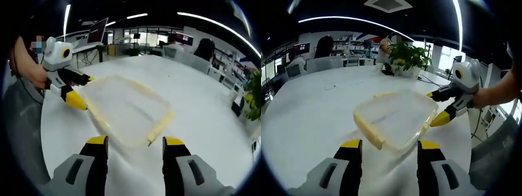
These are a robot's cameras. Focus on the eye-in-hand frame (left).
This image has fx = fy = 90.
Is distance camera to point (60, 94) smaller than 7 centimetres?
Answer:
No.
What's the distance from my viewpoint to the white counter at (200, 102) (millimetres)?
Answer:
About 256 millimetres.
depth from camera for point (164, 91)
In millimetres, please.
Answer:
About 302 millimetres.
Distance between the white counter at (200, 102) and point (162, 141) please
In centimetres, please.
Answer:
About 22.9 centimetres.
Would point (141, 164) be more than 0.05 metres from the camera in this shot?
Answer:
Yes.
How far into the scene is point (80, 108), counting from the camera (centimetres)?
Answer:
About 14.5 centimetres.
